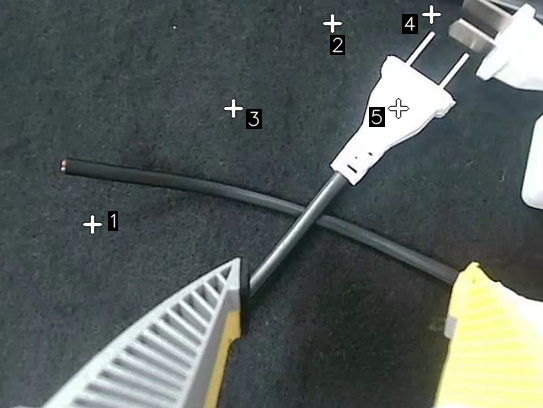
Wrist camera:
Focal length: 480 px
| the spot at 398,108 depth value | 142 millimetres. |
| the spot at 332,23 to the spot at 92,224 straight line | 105 millimetres. |
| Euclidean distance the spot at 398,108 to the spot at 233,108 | 54 millimetres. |
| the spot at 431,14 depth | 156 millimetres. |
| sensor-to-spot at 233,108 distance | 161 millimetres. |
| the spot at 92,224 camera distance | 163 millimetres. |
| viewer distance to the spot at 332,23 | 160 millimetres. |
